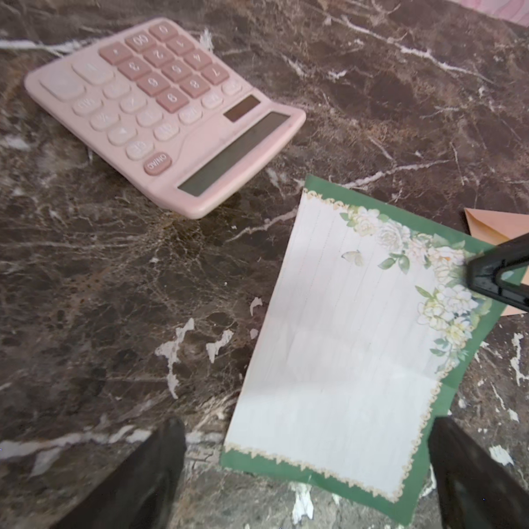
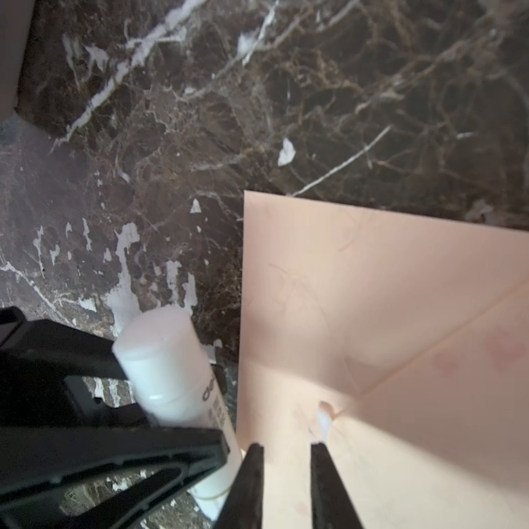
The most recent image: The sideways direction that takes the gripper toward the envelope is right.
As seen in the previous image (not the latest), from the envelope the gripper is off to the left.
